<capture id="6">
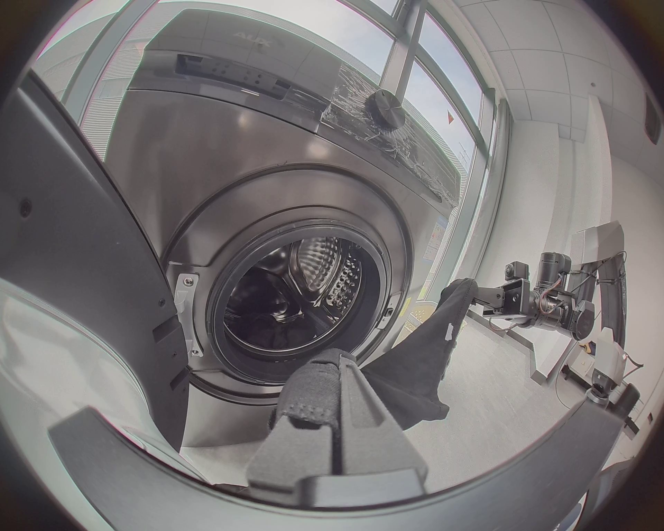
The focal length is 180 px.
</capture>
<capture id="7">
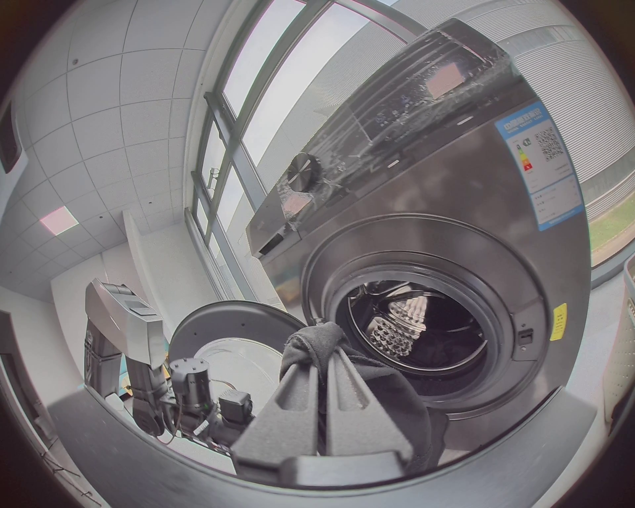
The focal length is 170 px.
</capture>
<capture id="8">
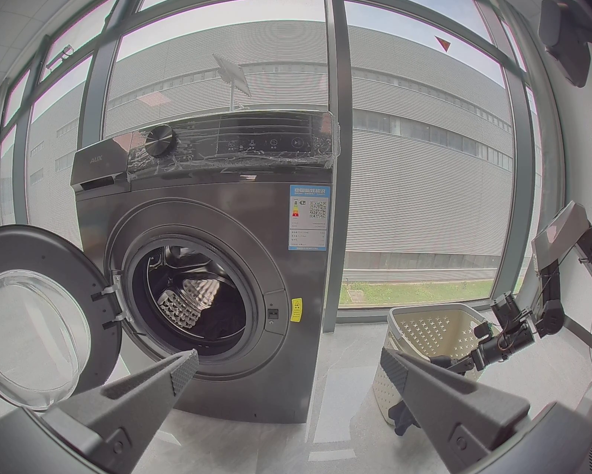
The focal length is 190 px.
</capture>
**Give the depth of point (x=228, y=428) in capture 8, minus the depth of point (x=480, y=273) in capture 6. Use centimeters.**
-138.9 cm.

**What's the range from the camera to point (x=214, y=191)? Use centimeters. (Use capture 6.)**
15.1 cm.

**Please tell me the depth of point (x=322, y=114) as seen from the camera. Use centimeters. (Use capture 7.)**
83.5 cm.

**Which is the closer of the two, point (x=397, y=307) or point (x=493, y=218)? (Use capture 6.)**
Point (x=397, y=307).

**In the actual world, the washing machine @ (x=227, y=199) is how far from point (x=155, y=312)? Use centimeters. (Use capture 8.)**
38.6 cm.

